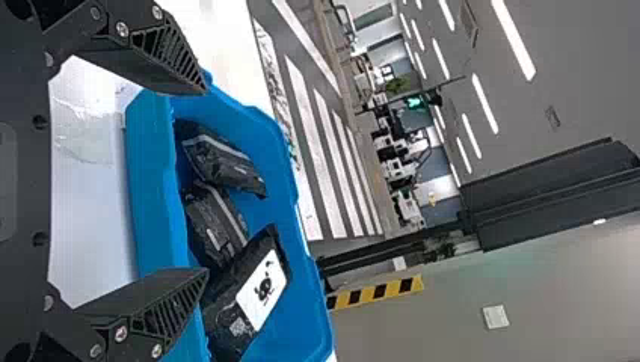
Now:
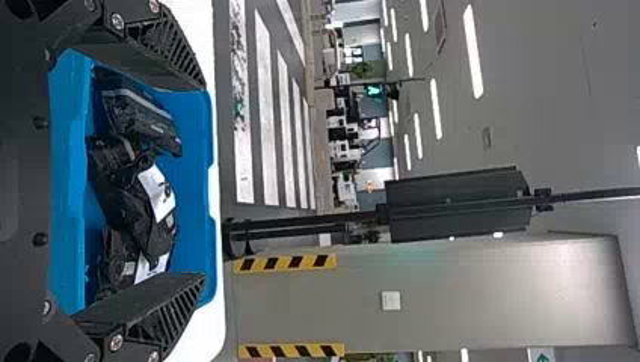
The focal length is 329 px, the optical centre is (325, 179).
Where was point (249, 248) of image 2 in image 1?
[329, 285]
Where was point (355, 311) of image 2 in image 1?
[457, 335]
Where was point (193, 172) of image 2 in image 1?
[282, 211]
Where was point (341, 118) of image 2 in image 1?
[387, 137]
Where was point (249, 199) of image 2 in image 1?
[318, 236]
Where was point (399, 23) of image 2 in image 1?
[423, 31]
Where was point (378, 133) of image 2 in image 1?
[427, 143]
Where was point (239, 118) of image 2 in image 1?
[292, 159]
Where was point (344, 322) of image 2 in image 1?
[448, 349]
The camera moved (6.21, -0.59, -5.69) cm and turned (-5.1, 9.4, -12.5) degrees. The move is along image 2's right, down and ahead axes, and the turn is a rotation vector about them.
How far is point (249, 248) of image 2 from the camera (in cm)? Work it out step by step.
Same point in image 1: (329, 285)
Lens distortion: small
Without the rotation = (329, 285) rotated by (5.1, -9.4, 12.5) degrees = (256, 248)
Parallax in x = 256 - 249 = 7 px, too small to triangulate
Depth by eye ≈ 284.7 cm
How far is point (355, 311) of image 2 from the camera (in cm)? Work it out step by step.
Same point in image 1: (457, 335)
Lens distortion: small
Without the rotation = (457, 335) rotated by (5.1, -9.4, 12.5) degrees = (364, 312)
Parallax in x = 364 - 355 = 9 px, too small to triangulate
Depth by eye ≈ 234.6 cm
